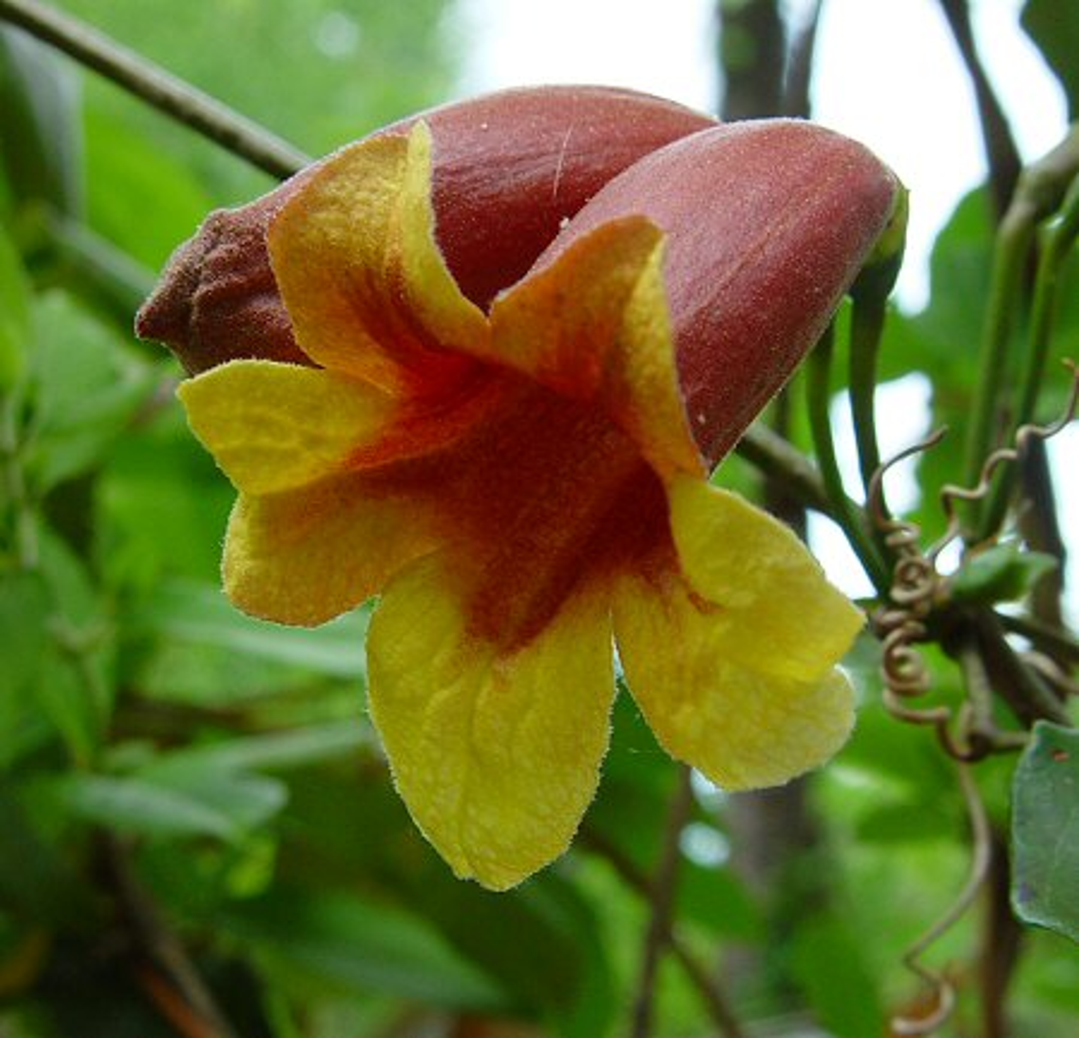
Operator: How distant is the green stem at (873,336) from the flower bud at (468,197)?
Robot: The real-world distance between the flower bud at (468,197) and the green stem at (873,336) is approximately 3.2 cm.
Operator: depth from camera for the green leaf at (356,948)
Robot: From the viewpoint of this photo, the green leaf at (356,948) is 25.8 cm away.
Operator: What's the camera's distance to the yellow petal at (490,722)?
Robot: In camera coordinates, the yellow petal at (490,722) has a depth of 15.3 cm.
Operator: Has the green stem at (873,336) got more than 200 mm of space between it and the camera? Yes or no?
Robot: No.
